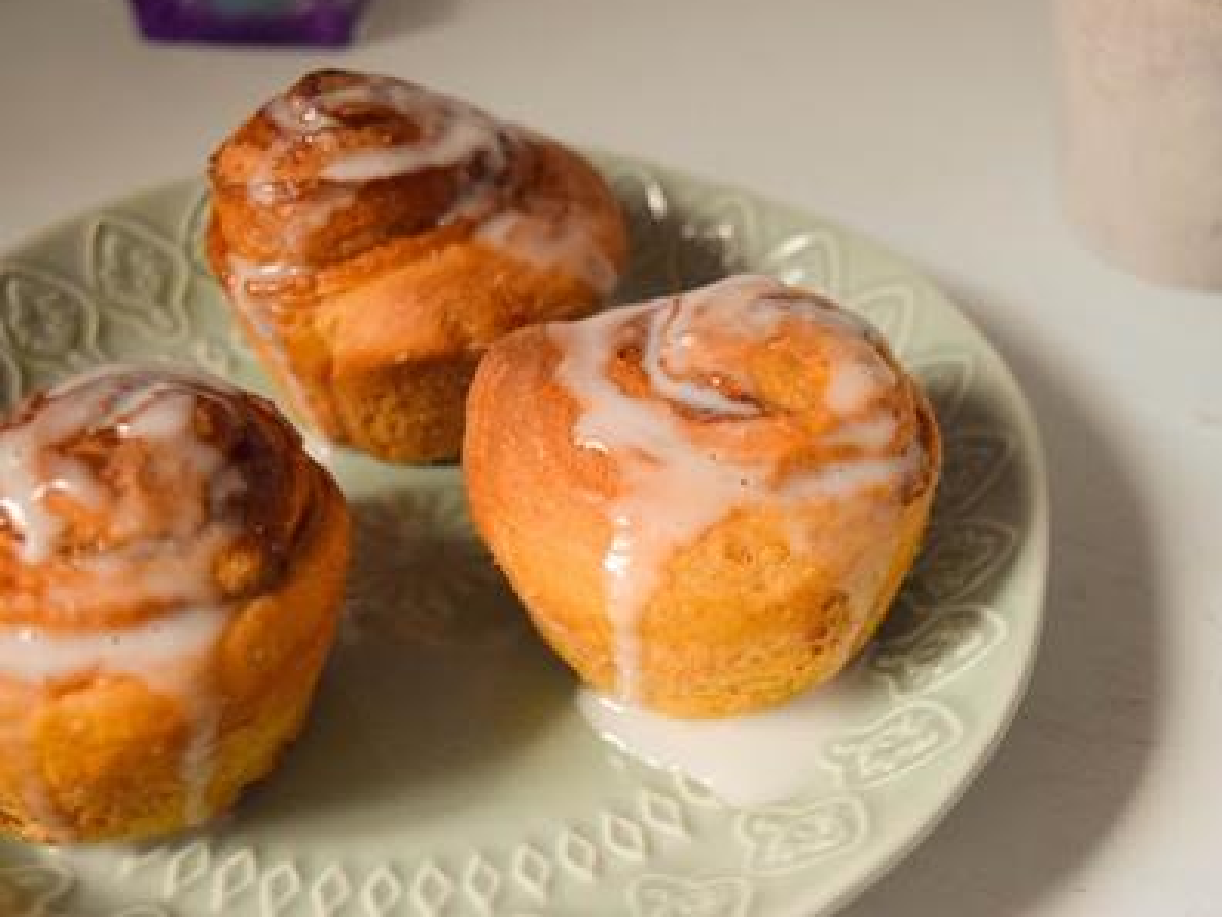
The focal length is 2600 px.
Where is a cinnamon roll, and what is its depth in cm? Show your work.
Position in the image: (705, 489)
Opposite edges: (470, 477), (927, 501)
Apparent size = √((927 - 470)² + (501 - 477)²) = 458 px
Real size ≈ 7.5 cm
Distance from the camera = focal length × real size / apparent size = 2600 × 7.5 / 458 = 42.6 cm
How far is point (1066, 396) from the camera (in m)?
0.515
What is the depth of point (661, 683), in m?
0.430
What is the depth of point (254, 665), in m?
0.411
